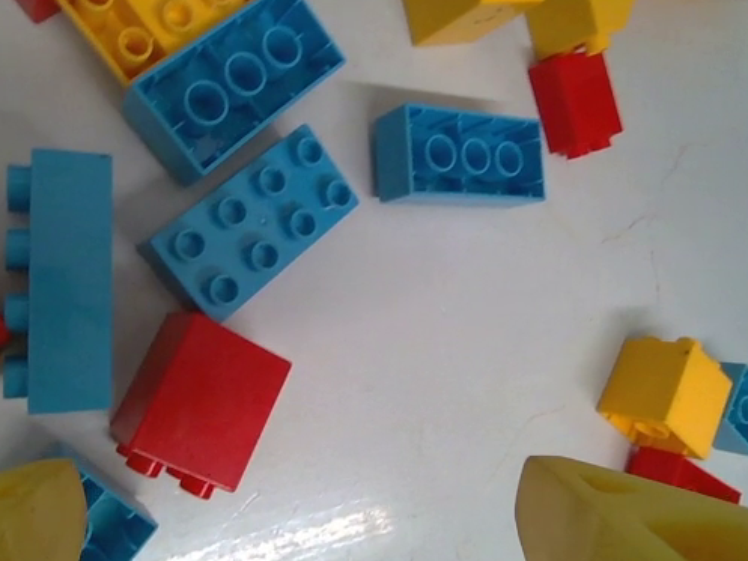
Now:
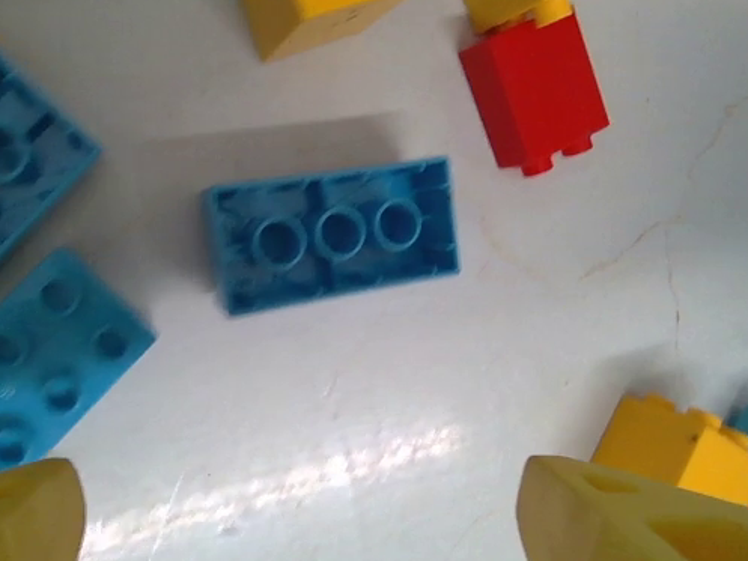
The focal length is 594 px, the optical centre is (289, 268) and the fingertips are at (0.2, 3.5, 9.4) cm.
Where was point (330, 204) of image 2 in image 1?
[471, 135]
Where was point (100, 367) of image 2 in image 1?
[327, 212]
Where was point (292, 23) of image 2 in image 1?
[467, 7]
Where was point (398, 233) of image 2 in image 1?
[508, 165]
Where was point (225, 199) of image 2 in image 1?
[413, 115]
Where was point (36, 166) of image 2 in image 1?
[304, 63]
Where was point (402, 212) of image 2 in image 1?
[511, 152]
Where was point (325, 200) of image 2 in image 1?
[467, 133]
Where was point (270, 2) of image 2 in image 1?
out of view
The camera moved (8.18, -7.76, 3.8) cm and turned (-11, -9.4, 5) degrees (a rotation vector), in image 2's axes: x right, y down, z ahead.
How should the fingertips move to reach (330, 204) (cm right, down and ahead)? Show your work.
In image 1: (471, 135)
Lens distortion: small
Without the rotation = (471, 135) rotated by (11, 9.4, -5) degrees = (582, -29)
Parallax in x = 582 - 330 = 252 px
Pixels from centre = 582 - 289 = 293 px
Depth = (focal length × move right - pixels from centre × move ahead) / parallax = (594 × 8.18 - 293 × 3.8) / 252 = (4858.92 - 1113.4) / 252 = 3745.52 / 252 = 14.9 cm
Right of the camera = (x - centre x) × depth / focal length = (330 - 289) × 14.9 / 594 = 1.0 cm
Down from the camera = (y - centre y) × depth / focal length = (204 - 268) × 14.9 / 594 = -1.6 cm
Offset = (right, down, depth) - fingertips = (1.0, -1.6, 14.9) - (0.2, 3.5, 9.4) = (0.8, -5.1, 5.5) cm
Between the fingers? no
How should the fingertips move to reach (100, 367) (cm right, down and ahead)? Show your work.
In image 1: (327, 212)
Lens distortion: small
Without the rotation = (327, 212) rotated by (11, 9.4, -5) degrees = (420, 83)
Parallax in x = 420 - 100 = 320 px
Pixels from centre = 420 - 289 = 131 px
Depth = (focal length × move right - pixels from centre × move ahead) / parallax = (594 × 8.18 - 131 × 3.8) / 320 = (4858.92 - 497.8) / 320 = 4361.12 / 320 = 13.6 cm
Right of the camera = (x - centre x) × depth / focal length = (100 - 289) × 13.6 / 594 = -4.3 cm
Down from the camera = (y - centre y) × depth / focal length = (367 - 268) × 13.6 / 594 = 2.3 cm
Offset = (right, down, depth) - fingertips = (-4.3, 2.3, 13.6) - (0.2, 3.5, 9.4) = (-4.5, -1.2, 4.2) cm
Between the fingers? no
